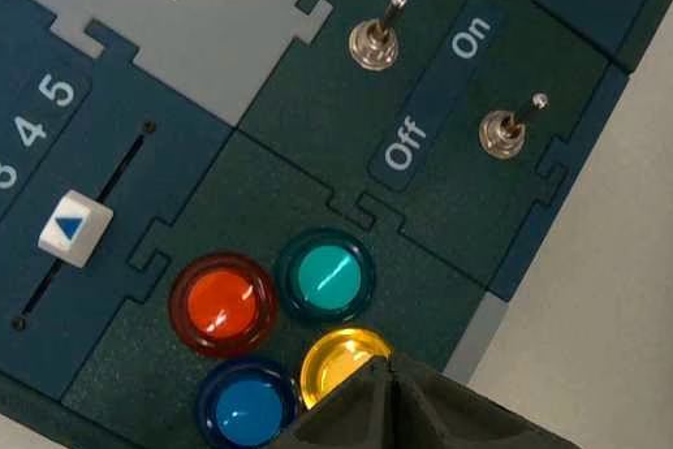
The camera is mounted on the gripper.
**Question:** How wide must the gripper open to fit around the round orange-red button seen at (220,303)? Report lengths in cm. Roughly is fine. Tell me briefly.
**Answer:** Around 3cm across.

**Question:** What's the depth of the round teal-green button seen at (326,277) in this frame? Report lengths in cm. Roughly is fine. Tell me briefly.
**Answer:** Roughly 17cm.

**Question:** Work out how far the round blue button seen at (247,409) is from the round orange-red button seen at (220,303). Report lengths in cm. Roughly is fine. Tell me briefly.
**Answer:** ~3cm

